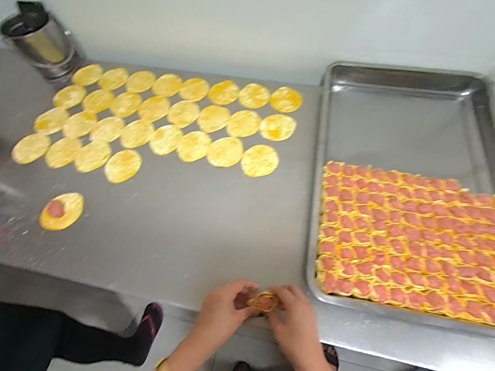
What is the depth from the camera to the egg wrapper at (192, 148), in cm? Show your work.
Opposite edges: (177, 146), (210, 146)
Actual span across the line of sight ≈ 7.9 cm
Span in the image = 210 − 177 = 33 px
Focal length ≈ 260 px
Depth = focal length × actual span ÷ span in the image = 260 × 7.9 ÷ 33 = 62.2 cm
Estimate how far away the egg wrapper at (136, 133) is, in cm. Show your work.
Opposite edges: (122, 131), (153, 131)
Actual span across the line of sight ≈ 7.9 cm
Span in the image = 153 − 122 = 31 px
Depth = focal length × actual span ÷ span in the image = 260 × 7.9 ÷ 31 = 66.3 cm
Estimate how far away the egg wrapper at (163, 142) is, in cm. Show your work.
Opposite edges: (172, 125), (157, 155)
Actual span across the line of sight ≈ 8.5 cm
Span in the image = √((172 − 157)² + (155 − 125)²) = 34 px
Depth = focal length × actual span ÷ span in the image = 260 × 8.5 ÷ 34 = 65.0 cm
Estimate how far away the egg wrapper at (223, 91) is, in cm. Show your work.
Opposite edges: (208, 93), (239, 93)
Actual span across the line of sight ≈ 8.5 cm
Span in the image = 239 − 208 = 31 px
Depth = focal length × actual span ÷ span in the image = 260 × 8.5 ÷ 31 = 71.3 cm
